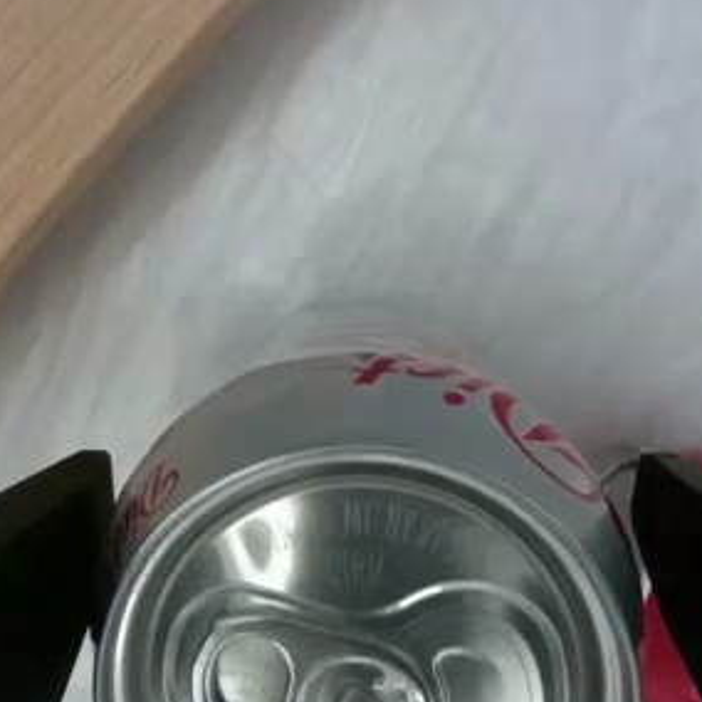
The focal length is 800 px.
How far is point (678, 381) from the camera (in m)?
0.192
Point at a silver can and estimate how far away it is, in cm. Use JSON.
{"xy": [372, 631], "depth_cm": 7.8}
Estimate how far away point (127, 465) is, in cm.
20.7
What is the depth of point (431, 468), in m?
0.079
